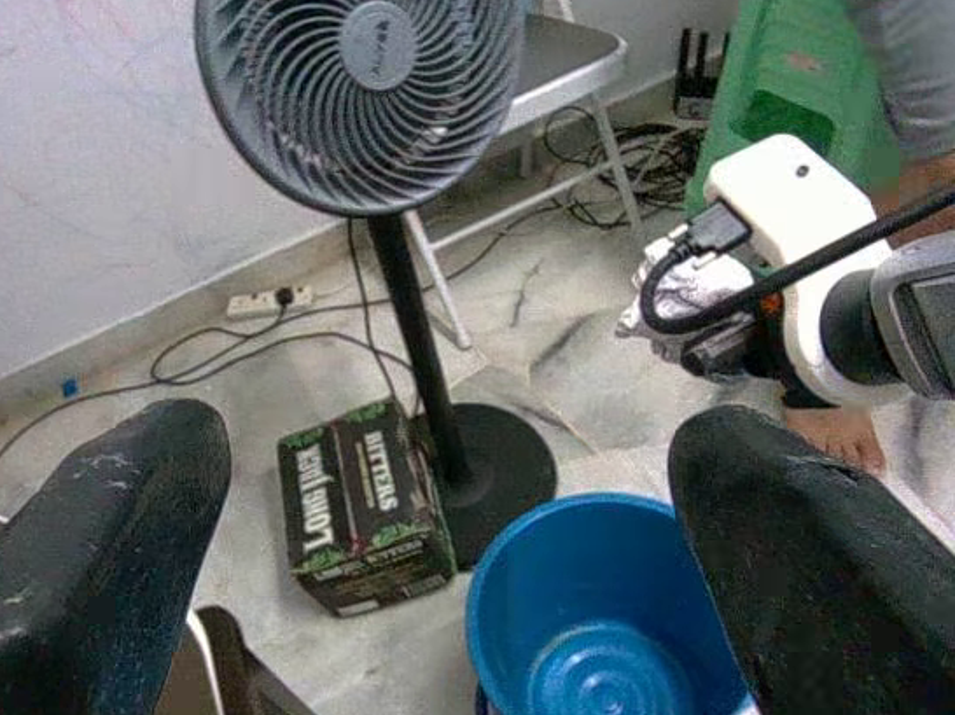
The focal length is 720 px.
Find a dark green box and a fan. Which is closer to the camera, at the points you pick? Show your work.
Dark green box: pixel (369, 548), depth: about 87.4 cm
Fan: pixel (362, 93), depth: about 54.9 cm
Depths: 54.9 < 87.4
Closer: fan
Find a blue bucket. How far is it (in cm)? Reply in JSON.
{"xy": [599, 649], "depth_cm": 86.9}
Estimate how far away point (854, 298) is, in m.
0.279
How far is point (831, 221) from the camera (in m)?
0.284
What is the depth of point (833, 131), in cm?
92.3
